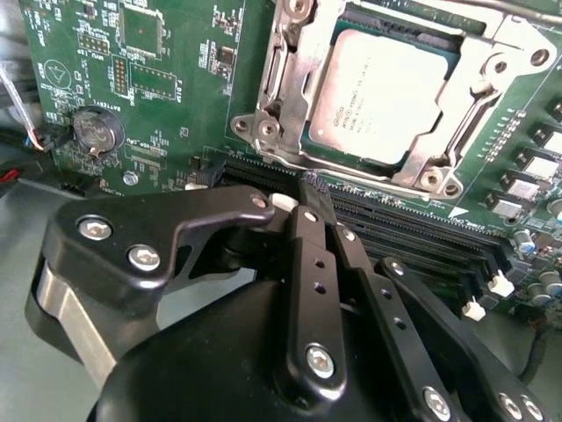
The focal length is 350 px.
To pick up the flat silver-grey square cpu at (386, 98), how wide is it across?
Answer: 43 mm
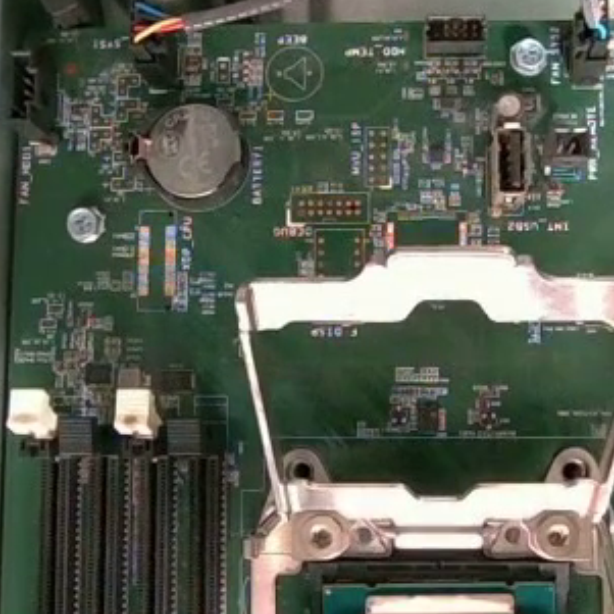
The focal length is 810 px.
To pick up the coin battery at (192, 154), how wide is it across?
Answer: 20 mm
